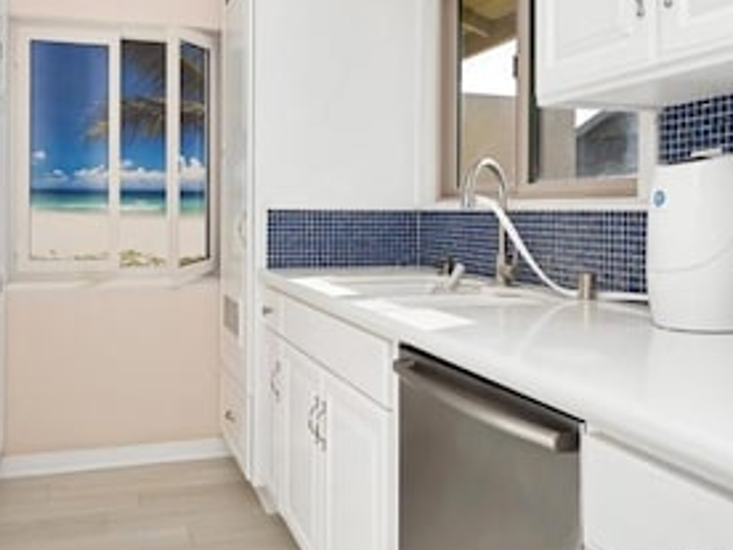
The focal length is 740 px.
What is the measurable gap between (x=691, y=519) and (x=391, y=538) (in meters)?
0.91

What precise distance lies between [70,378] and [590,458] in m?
2.80

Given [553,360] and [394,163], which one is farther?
[394,163]

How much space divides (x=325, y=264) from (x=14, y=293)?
1.42 metres

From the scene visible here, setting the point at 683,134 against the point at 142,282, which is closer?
the point at 683,134

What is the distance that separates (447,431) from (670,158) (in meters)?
0.86

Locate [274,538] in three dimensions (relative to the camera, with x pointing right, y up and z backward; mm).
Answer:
(-325, -905, -2620)

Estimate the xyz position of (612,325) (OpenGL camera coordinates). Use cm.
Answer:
(49, -10, -152)

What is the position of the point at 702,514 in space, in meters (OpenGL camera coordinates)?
(0.34, -0.24, -0.79)

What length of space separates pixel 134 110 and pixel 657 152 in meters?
2.46

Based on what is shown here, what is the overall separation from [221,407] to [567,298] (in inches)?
76.4

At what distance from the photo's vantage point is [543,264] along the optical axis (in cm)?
223

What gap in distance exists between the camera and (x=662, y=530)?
848mm

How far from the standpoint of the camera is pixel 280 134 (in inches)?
107

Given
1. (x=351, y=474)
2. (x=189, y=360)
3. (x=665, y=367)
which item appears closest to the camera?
(x=665, y=367)

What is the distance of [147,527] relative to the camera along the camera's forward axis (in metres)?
2.69

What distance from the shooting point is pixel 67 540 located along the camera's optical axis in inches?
101

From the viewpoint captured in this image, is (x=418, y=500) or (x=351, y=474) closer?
(x=418, y=500)

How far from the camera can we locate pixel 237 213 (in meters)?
3.00

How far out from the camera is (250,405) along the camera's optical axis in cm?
280

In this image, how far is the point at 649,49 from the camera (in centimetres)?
126

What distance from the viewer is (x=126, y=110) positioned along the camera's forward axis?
336 centimetres

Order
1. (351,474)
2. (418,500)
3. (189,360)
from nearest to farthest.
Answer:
(418,500), (351,474), (189,360)
